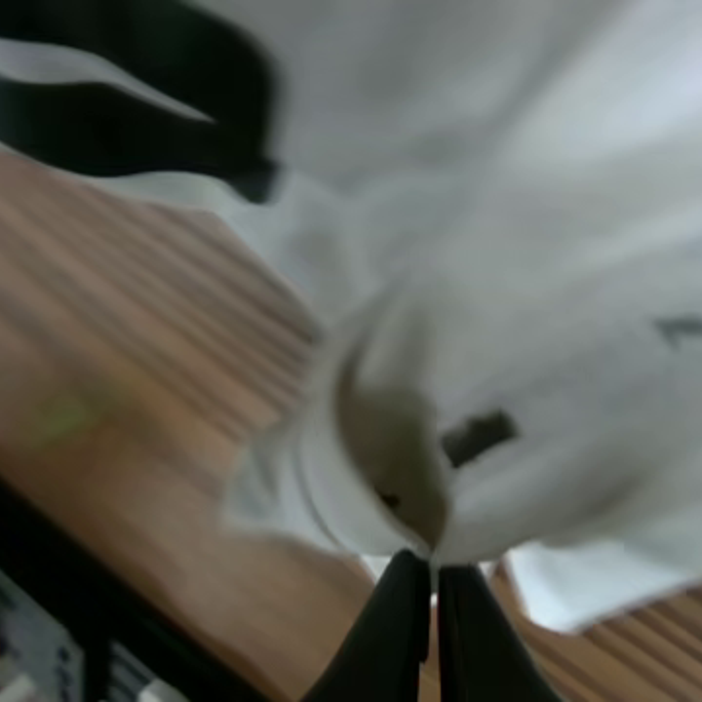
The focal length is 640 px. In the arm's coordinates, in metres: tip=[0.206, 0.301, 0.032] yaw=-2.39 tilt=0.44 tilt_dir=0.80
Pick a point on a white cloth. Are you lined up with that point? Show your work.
White cloth: pixel (589, 227)
Where the gripper would land: (512, 451)
Gap right in the image ≈ 0.008 m
Gap up in the image ≈ 0.044 m
Image right, in the arm's axes = (cos(yaw), sin(yaw)) = (cos(-2.39), sin(-2.39)) = (-0.731, -0.683)
Image up, in the arm's axes = (-sin(yaw), cos(yaw)) = (0.683, -0.731)
Move = gap right × image right + gap up × image up = 0.008 × (-0.731, -0.683) + 0.044 × (0.683, -0.731) = (0.024, -0.038) m
New position = tip + move = (0.206, 0.301) + (0.024, -0.038) = (0.230, 0.263) m
Distance to move = √(0.024² + (-0.038)²) = 0.045 m
Lined up (within 0.02 m)? 0.045 ≥ 0.02, so no
